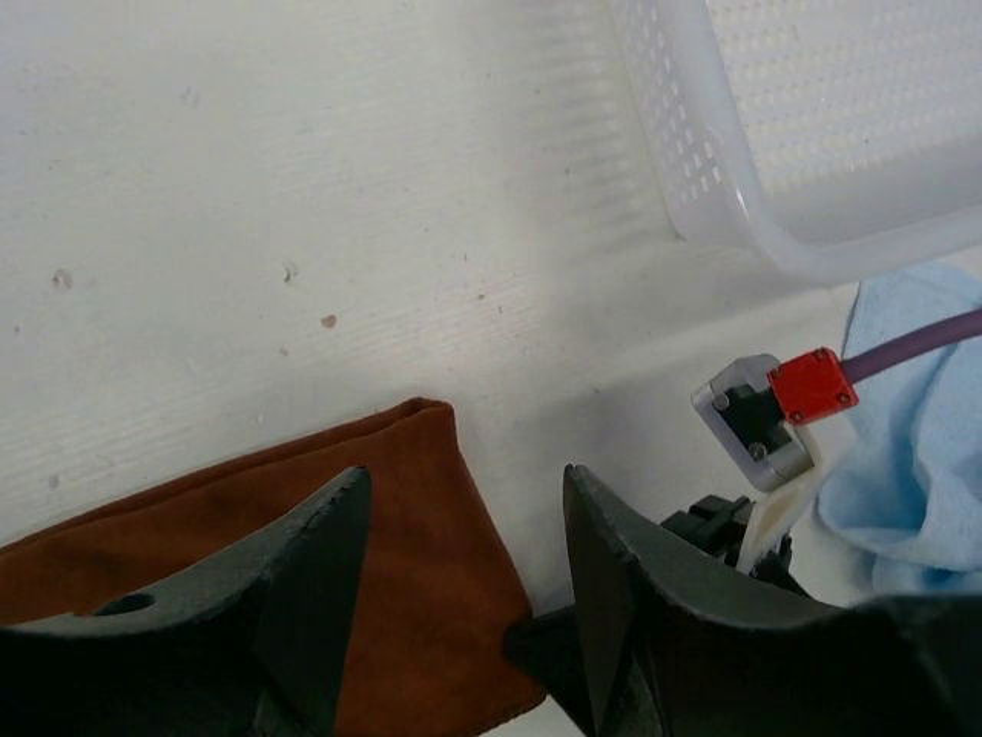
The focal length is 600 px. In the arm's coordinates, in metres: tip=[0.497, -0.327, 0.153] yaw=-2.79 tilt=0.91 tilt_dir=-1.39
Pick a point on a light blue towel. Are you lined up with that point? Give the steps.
Light blue towel: pixel (906, 498)
Spot straight below the gripper: (416, 440)
Error right in the image ~ 0.271 m
Error up in the image ~ -0.033 m
Image right, in the arm's axes = (cos(yaw), sin(yaw)) = (cos(-2.79), sin(-2.79)) = (-0.939, -0.344)
Image up, in the arm's axes = (-sin(yaw), cos(yaw)) = (0.344, -0.939)
Move = error right * image right + error up * image up = 0.271 * (-0.939, -0.344) + (-0.033) * (0.344, -0.939) = (-0.266, -0.062) m
New position = tip + move = (0.497, -0.327) + (-0.266, -0.062) = (0.231, -0.389) m
Distance to move = sqrt((-0.266)**2 + (-0.062)**2) = 0.273 m
Lined up (within 0.02 m)? 0.273 >= 0.02, so no
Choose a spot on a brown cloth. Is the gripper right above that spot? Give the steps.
Brown cloth: pixel (441, 594)
Spot straight below the gripper: (416, 440)
Error right in the image ~ 0.013 m
Error up in the image ~ -0.071 m
Image right, in the arm's axes = (cos(yaw), sin(yaw)) = (cos(-2.79), sin(-2.79)) = (-0.939, -0.344)
Image up, in the arm's axes = (-sin(yaw), cos(yaw)) = (0.344, -0.939)
Move = error right * image right + error up * image up = 0.013 * (-0.939, -0.344) + (-0.071) * (0.344, -0.939) = (-0.037, 0.062) m
New position = tip + move = (0.497, -0.327) + (-0.037, 0.062) = (0.460, -0.265) m
Distance to move = sqrt((-0.037)**2 + 0.062**2) = 0.072 m
Lined up (within 0.02 m)? 0.072 >= 0.02, so no
